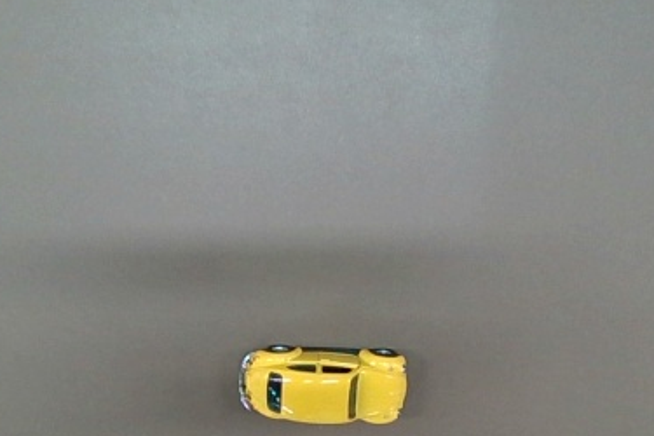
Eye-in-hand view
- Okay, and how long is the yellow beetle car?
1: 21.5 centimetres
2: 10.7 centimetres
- 2
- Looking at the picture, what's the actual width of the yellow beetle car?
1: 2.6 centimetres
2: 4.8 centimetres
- 2
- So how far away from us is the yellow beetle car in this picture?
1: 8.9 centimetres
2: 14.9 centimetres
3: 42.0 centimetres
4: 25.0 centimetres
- 3
